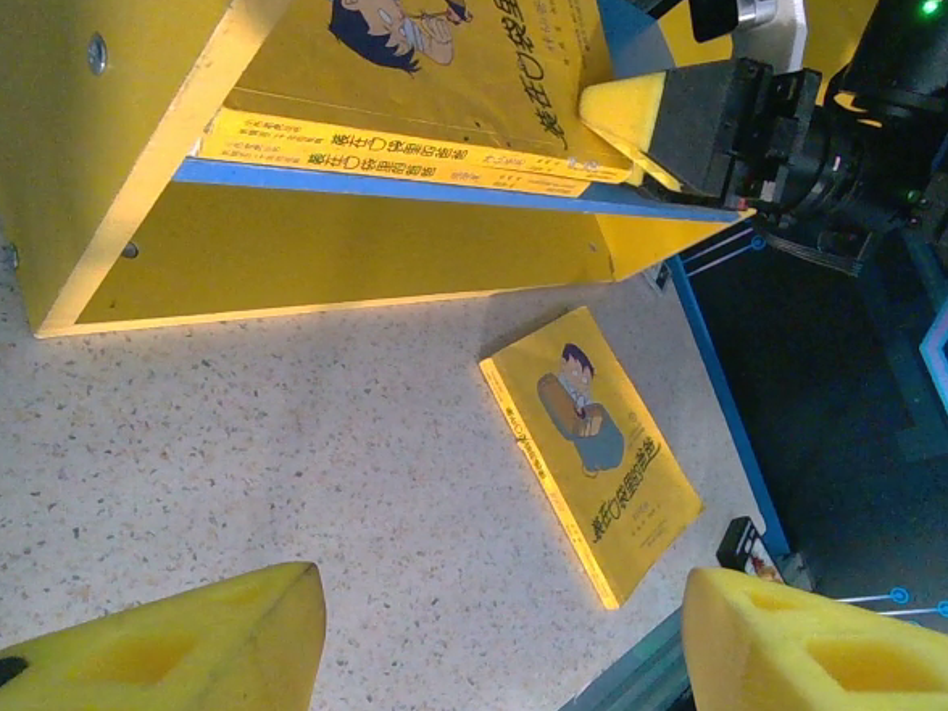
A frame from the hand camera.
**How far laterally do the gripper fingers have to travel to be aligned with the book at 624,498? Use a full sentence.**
The lateral shift required before the jaws line up with the book at 624,498 is 9.8 centimetres to the right.

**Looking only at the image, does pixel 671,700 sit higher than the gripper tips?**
No.

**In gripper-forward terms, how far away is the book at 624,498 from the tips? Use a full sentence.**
Measured along the approach axis, the fingertips are short of the book at 624,498 by 33.7 centimetres.

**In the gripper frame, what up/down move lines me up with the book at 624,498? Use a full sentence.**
The up/down offset of the book at 624,498 from the tool axis, in the tool frame, is 25.0 centimetres down.

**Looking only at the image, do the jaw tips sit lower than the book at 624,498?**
Yes.

